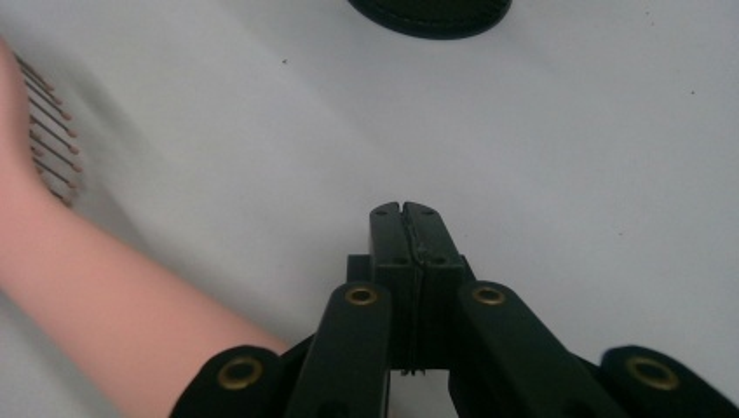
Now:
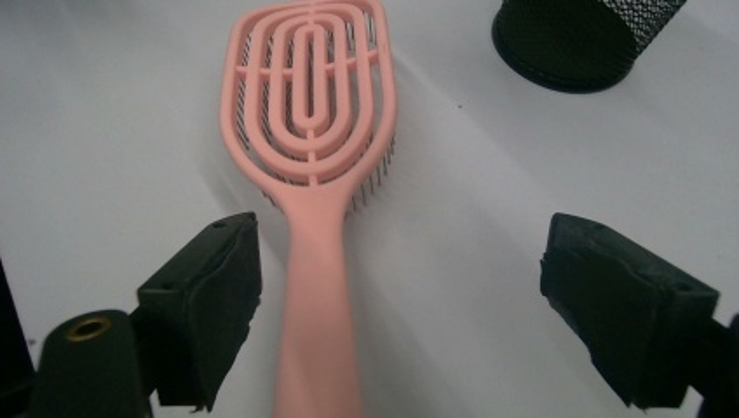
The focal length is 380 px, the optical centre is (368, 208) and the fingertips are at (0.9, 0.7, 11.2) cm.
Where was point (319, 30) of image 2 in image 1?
out of view
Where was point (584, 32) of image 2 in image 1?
out of view
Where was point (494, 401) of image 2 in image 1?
out of view
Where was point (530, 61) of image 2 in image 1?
[381, 1]
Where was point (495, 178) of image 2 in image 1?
[324, 153]
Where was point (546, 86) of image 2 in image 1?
[402, 31]
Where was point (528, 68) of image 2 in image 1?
[379, 10]
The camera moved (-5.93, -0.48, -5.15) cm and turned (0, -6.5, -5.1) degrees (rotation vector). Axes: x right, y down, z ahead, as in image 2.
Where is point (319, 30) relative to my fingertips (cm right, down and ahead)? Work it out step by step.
Match in image 1: out of view, so can't triangulate
Depth by eye ≈ 17.3 cm
Right of the camera = (x − centre x) × depth ÷ focal length = (319 − 368) × 17.3 ÷ 380 = -2.2 cm
Down from the camera = (y − centre y) × depth ÷ focal length = (30 − 208) × 17.3 ÷ 380 = -8.1 cm
From the fingertips = (right, down, depth) − fingertips = (-2.2, -8.1, 17.3) − (0.9, 0.7, 11.2) = (-3.1, -8.8, 6.1) cm
Between the fingers? no
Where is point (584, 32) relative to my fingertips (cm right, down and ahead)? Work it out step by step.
Match in image 1: out of view, so can't triangulate
Depth by eye ≈ 22.0 cm
Right of the camera = (x − centre x) × depth ÷ focal length = (584 − 368) × 22.0 ÷ 380 = 12.5 cm
Down from the camera = (y − centre y) × depth ÷ focal length = (32 − 208) × 22.0 ÷ 380 = -10.2 cm
From the fingertips = (right, down, depth) − fingertips = (12.5, -10.2, 22.0) − (0.9, 0.7, 11.2) = (11.6, -10.9, 10.8) cm
Between the fingers? no
